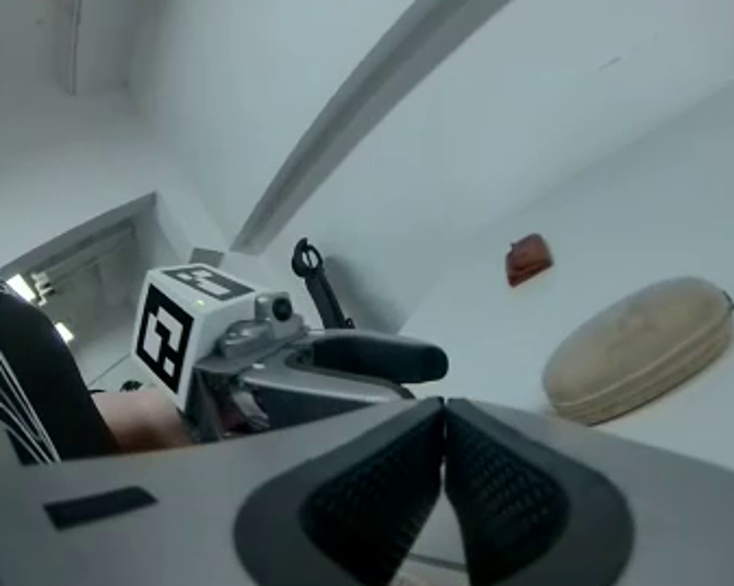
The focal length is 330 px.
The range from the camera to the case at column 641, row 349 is 6.8 in.
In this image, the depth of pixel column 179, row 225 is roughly 81.2 in.
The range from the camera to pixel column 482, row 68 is 33.0 in.
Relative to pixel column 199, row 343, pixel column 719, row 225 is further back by 1.7 in.
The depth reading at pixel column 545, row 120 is 32.3 in.
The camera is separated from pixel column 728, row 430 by 4.9 in.
